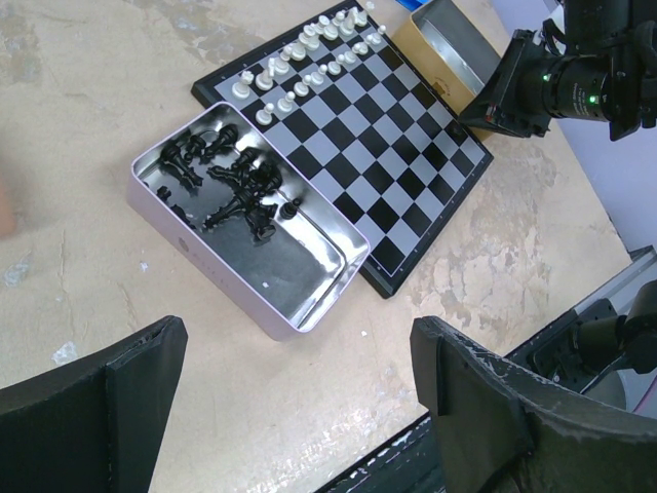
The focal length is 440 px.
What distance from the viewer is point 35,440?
0.070 meters

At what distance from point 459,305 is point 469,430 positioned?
42.0 cm

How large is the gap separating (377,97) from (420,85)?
8.2 cm

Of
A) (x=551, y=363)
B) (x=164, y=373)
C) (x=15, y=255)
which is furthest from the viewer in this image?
(x=551, y=363)

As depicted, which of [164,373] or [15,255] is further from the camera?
[15,255]

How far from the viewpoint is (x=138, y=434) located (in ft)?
0.357

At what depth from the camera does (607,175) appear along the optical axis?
0.750 metres

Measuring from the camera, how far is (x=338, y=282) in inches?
15.88

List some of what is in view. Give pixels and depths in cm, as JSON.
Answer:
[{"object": "silver tin", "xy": [301, 278], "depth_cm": 41.9}]

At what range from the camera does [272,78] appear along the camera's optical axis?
17.73 inches

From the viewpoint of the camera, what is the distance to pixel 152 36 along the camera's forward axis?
43.2cm

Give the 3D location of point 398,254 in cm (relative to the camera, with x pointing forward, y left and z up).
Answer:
(46.4, -7.4, -0.8)

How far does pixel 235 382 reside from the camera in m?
0.361

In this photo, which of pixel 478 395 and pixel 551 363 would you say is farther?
pixel 551 363

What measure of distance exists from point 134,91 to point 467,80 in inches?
17.89

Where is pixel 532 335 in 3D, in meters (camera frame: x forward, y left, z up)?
(0.541, -0.251, -0.110)

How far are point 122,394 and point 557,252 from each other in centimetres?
64.1

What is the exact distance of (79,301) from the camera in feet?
1.074
